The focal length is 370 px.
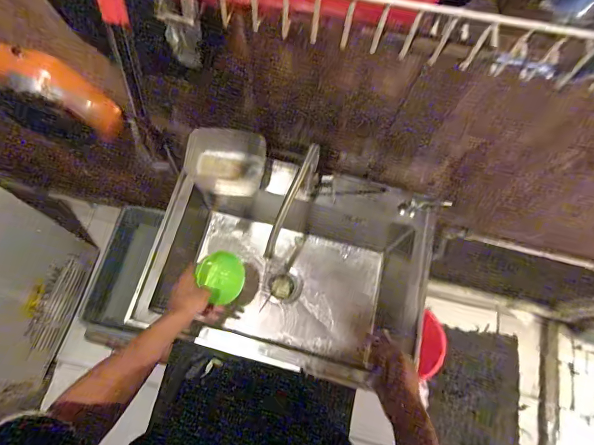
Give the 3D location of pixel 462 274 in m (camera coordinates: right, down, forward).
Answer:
(0.680, 0.214, 1.605)

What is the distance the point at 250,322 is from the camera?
1.010m

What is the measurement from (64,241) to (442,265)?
1.490m

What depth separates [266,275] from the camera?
1064mm

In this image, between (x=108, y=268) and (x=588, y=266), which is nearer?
(x=588, y=266)

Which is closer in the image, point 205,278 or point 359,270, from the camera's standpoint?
point 205,278

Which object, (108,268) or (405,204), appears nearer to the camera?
(405,204)

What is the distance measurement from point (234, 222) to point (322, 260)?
285 mm

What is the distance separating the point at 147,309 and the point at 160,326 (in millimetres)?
246

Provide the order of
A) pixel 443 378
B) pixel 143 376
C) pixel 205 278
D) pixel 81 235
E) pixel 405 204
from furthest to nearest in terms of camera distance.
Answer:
pixel 443 378 > pixel 81 235 > pixel 405 204 > pixel 205 278 > pixel 143 376

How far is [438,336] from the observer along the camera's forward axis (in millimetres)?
1284

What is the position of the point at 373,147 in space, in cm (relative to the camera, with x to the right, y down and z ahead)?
(16.9, -16.8, 85.2)

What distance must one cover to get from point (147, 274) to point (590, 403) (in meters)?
1.764

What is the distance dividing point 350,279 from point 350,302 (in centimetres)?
6.5

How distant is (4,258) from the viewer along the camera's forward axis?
1.069 m

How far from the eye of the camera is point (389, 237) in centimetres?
106.1

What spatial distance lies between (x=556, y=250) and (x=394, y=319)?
565 mm

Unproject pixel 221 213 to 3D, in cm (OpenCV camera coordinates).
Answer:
(-22.5, -2.7, 108.5)

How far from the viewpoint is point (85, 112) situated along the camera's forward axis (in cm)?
82.5

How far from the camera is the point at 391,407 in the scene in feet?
1.988

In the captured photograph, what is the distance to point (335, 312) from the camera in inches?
41.32

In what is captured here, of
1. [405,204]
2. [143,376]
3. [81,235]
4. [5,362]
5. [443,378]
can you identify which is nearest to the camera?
[143,376]

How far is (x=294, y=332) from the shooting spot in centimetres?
101.6
